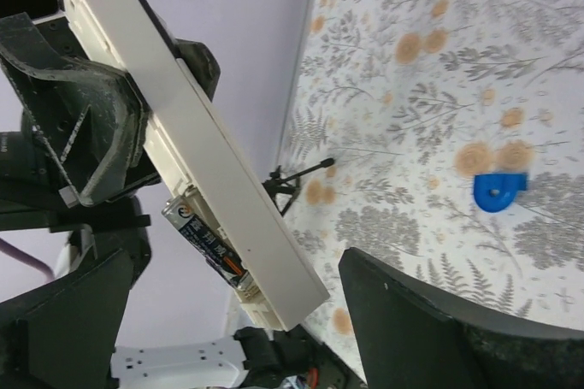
If this image were mirrored top-to-bottom, would the battery at (x=222, y=258) then be to the left or right of the blue blob?
A: right
B: left
B
A card covers exactly one half of the image, left or right. Which half must it be if the blue blob is hidden?
A: left
B: right
B
If a flash went off at the camera, which object would its light reach last, the blue blob or the battery at (x=222, y=258)?
A: the blue blob
B: the battery
A
